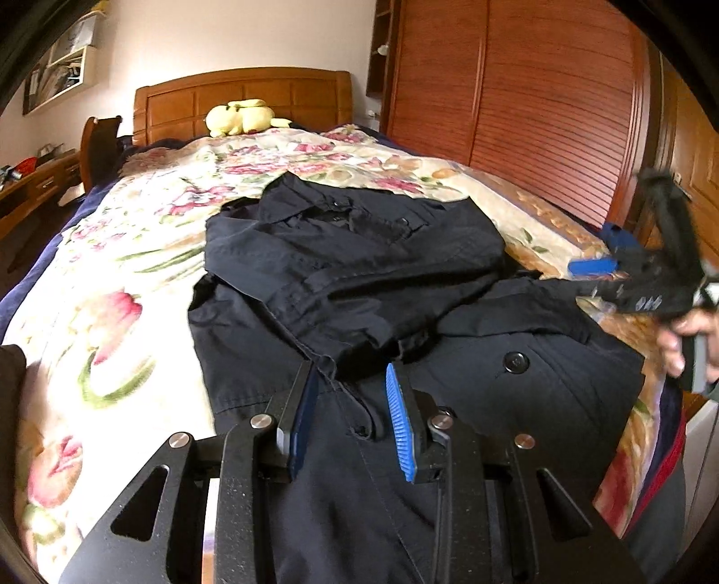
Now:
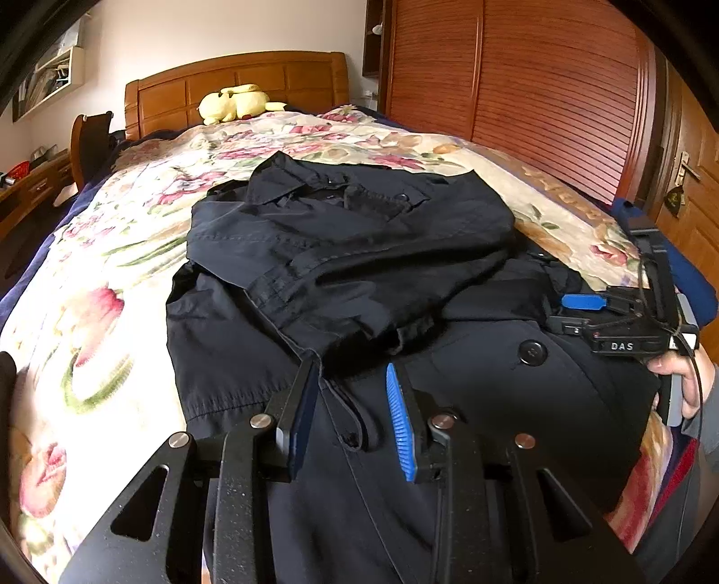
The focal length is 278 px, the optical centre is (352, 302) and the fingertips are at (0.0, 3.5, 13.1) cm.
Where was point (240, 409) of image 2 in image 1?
[266, 405]
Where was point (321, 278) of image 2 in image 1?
[333, 295]
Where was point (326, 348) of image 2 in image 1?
[339, 355]
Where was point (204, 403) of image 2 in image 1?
[232, 399]
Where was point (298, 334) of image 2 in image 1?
[313, 343]
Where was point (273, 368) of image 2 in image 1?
[294, 371]
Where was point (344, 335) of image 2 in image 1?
[354, 344]
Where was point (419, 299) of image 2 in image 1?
[417, 315]
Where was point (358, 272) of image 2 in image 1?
[365, 291]
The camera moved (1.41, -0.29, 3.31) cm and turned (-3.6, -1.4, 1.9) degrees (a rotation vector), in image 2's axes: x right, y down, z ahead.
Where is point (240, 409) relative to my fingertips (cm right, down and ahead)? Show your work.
Same point in image 1: (266, 405)
Lens distortion: too large to triangulate
Depth: about 14.8 cm
Right of the camera: about -6.7 cm
Down from the camera: about 6.4 cm
Offset = (right, down, depth) - fingertips = (-6.7, 6.4, 14.8) - (0.0, 3.5, 13.1) = (-6.7, 2.9, 1.7) cm
Between the fingers? no
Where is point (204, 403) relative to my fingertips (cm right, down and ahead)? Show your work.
Same point in image 1: (232, 399)
Lens distortion: too large to triangulate
Depth: about 14.6 cm
Right of the camera: about -9.1 cm
Down from the camera: about 6.2 cm
Offset = (right, down, depth) - fingertips = (-9.1, 6.2, 14.6) - (0.0, 3.5, 13.1) = (-9.1, 2.7, 1.5) cm
Between the fingers? no
